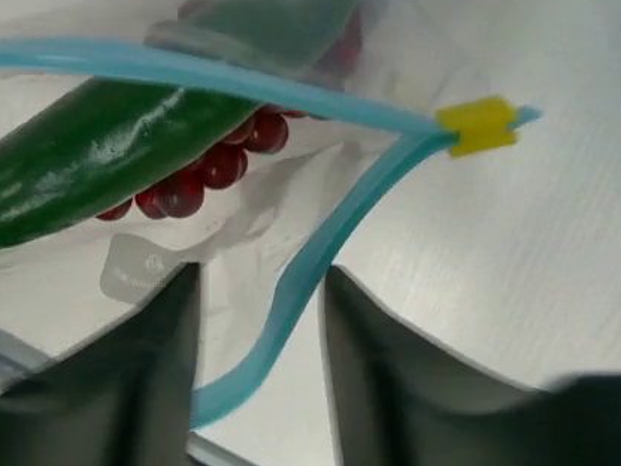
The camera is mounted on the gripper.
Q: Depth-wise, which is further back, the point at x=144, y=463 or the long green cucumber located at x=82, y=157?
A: The long green cucumber located at x=82, y=157.
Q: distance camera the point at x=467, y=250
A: Roughly 0.299 m.
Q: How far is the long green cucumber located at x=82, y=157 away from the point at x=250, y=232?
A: Roughly 0.170 m.
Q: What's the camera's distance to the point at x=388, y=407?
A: Roughly 0.072 m.
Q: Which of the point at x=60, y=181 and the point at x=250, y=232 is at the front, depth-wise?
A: The point at x=60, y=181.
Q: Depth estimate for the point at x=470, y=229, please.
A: Roughly 0.296 m.
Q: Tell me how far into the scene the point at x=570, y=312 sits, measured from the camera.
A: Roughly 0.295 m.
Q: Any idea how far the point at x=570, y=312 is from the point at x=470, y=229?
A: Roughly 0.062 m.
